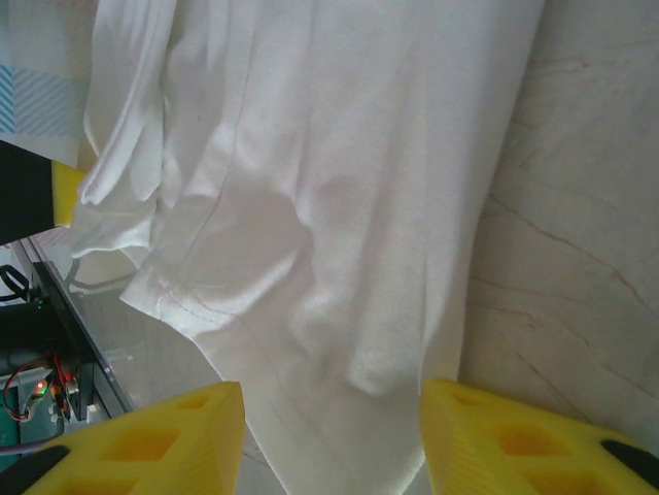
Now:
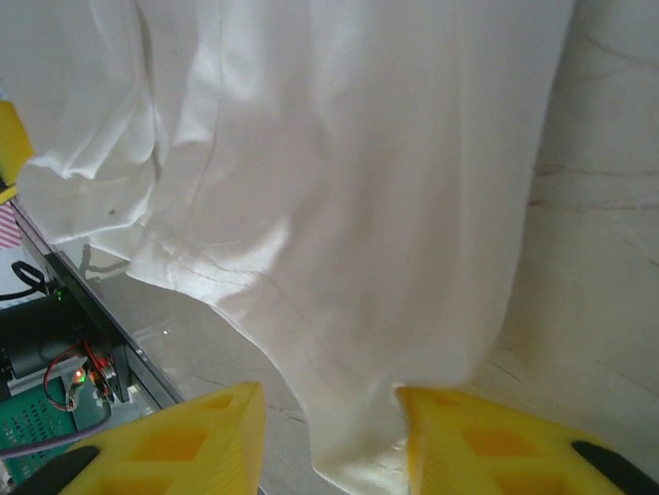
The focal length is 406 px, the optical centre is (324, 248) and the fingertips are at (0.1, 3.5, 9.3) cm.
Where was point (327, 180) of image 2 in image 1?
[308, 248]
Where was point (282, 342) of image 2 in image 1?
[247, 381]
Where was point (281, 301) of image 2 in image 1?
[252, 344]
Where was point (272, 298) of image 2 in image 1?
[244, 340]
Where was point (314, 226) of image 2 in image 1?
[289, 283]
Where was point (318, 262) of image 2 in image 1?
[286, 314]
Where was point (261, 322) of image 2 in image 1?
[231, 360]
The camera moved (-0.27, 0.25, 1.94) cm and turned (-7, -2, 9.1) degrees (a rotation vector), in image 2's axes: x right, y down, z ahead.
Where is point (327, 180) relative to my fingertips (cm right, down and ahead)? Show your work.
Same point in image 1: (308, 248)
Lens distortion: small
Without the rotation = (308, 248) rotated by (7, 2, -9.1) degrees = (318, 200)
Disparity in y = 200 - 180 = 20 px
Pixels from centre = 200 - 248 = -48 px
Depth = (focal length × move down - pixels from centre × move ahead) / disparity = (406 × 0.25 - (-48) × 1.94) / 20 = (101.5 - (-93.12)) / 20 = 194.62 / 20 = 9.7 cm
Right of the camera = (x - centre x) × depth / focal length = (327 - 324) × 9.7 / 406 = 0.1 cm
Down from the camera = (y - centre y) × depth / focal length = (180 - 248) × 9.7 / 406 = -1.6 cm
From the fingertips = (right, down, depth) - fingertips = (0.1, -1.6, 9.7) - (0.1, 3.5, 9.3) = (0.0, -5.1, 0.4) cm
Would the fingertips close on that exact spot? no
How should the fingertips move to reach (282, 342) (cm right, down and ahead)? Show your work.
Same point in image 1: (247, 381)
Lens distortion: small
Without the rotation = (247, 381) rotated by (7, 2, -9.1) degrees = (281, 336)
Disparity in y = 336 - 342 = -6 px, too small to triangulate
Depth by eye ≈ 12.8 cm
Right of the camera = (x - centre x) × depth / focal length = (282 - 324) × 12.8 / 406 = -1.3 cm
Down from the camera = (y - centre y) × depth / focal length = (342 - 248) × 12.8 / 406 = 3.0 cm
From the fingertips = (right, down, depth) - fingertips = (-1.3, 3.0, 12.8) - (0.1, 3.5, 9.3) = (-1.4, -0.5, 3.5) cm
Would the fingertips close on that exact spot? no
